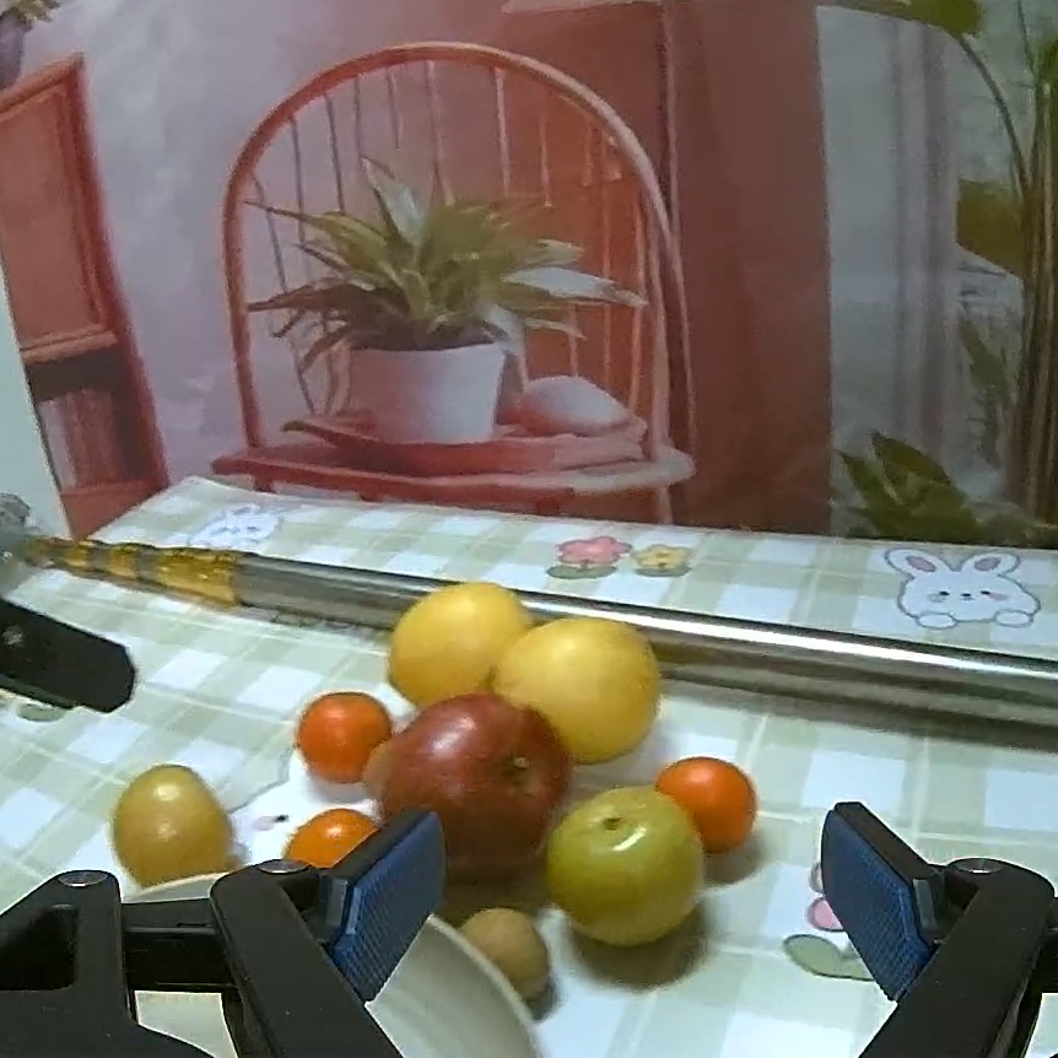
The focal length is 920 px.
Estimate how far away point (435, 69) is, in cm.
60.1
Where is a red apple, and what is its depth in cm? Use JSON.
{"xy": [487, 765], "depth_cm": 27.8}
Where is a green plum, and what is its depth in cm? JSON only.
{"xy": [624, 859], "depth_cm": 25.4}
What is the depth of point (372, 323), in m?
0.724
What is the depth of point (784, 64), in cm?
54.7
